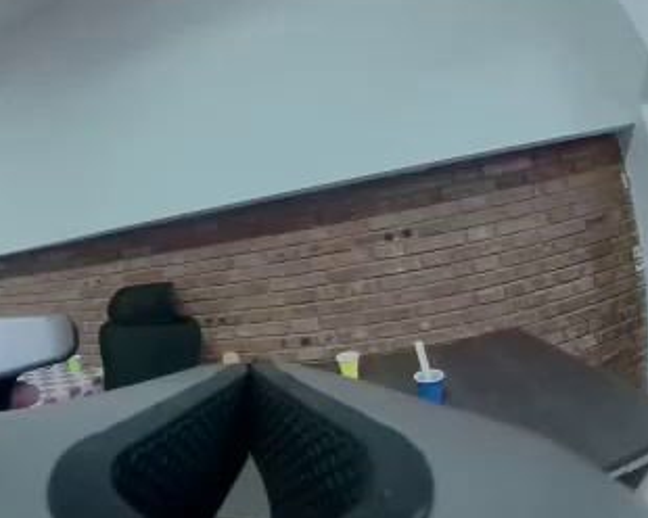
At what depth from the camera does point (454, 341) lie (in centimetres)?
119.0

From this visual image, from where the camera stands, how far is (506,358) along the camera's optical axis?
958 millimetres

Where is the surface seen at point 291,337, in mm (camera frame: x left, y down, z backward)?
(119, 306, -1231)

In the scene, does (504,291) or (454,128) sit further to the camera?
(504,291)

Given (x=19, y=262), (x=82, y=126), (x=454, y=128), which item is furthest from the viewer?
(x=19, y=262)

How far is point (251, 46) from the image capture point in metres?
1.066

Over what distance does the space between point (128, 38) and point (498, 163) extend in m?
1.749

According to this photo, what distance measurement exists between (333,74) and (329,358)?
1.069 m

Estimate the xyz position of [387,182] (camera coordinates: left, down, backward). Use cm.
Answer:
(-24.7, -28.2, -118.9)

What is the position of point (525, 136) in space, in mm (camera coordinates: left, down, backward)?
(-738, -402, -1028)

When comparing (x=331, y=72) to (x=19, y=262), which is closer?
(x=331, y=72)

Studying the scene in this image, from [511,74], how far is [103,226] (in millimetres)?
1749

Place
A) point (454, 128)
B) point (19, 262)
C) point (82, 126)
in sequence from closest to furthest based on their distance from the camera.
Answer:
point (454, 128) < point (82, 126) < point (19, 262)

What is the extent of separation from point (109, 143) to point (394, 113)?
1.196 m

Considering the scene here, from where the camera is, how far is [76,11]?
43.26 inches

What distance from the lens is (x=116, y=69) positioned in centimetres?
110.1

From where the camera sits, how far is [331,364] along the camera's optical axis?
1195 millimetres

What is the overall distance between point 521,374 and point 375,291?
0.554 m

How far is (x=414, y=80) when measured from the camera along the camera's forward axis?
3.414ft

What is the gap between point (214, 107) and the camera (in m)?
1.084

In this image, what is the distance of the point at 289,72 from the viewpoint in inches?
41.90

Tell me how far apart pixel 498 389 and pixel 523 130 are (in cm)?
84.8

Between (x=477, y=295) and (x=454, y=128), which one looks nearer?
(x=454, y=128)
